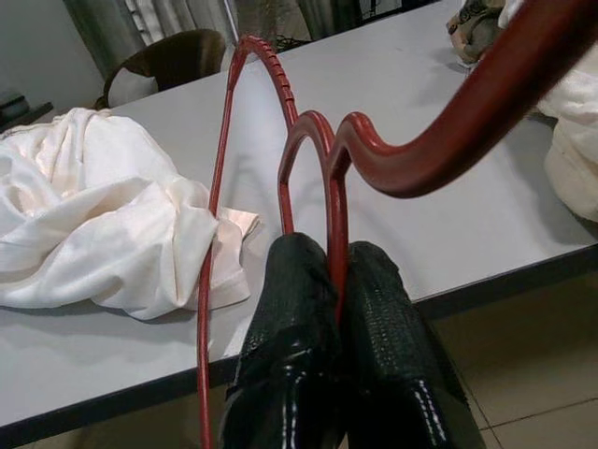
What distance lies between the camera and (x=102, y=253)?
0.658 feet

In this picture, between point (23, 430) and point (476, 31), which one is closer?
point (23, 430)

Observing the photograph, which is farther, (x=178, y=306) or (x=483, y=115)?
(x=178, y=306)

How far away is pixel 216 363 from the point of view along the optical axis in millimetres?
173

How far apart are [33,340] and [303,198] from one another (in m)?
0.18

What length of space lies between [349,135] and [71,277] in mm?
195

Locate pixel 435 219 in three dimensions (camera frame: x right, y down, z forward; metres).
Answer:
(0.078, 0.000, 0.218)

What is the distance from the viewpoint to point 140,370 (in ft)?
0.59

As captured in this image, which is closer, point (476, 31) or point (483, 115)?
point (483, 115)

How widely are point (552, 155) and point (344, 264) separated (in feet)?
0.62

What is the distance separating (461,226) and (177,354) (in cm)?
16.1

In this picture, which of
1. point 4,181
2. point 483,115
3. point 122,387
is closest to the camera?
point 483,115

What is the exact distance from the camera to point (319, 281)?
6.8 cm

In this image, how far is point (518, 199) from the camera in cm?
21.3

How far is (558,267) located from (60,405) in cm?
24.2

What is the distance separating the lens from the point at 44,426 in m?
0.17

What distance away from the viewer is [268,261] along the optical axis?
80mm

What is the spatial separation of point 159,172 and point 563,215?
0.29 metres

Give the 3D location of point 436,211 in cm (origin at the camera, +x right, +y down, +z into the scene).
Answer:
(8.0, -0.4, 22.2)

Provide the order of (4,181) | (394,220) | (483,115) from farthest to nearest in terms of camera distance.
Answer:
(4,181) → (394,220) → (483,115)

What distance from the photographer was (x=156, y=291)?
0.18 metres

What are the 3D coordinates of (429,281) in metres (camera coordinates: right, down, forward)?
(0.063, 0.030, 0.184)

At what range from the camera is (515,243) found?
189 mm
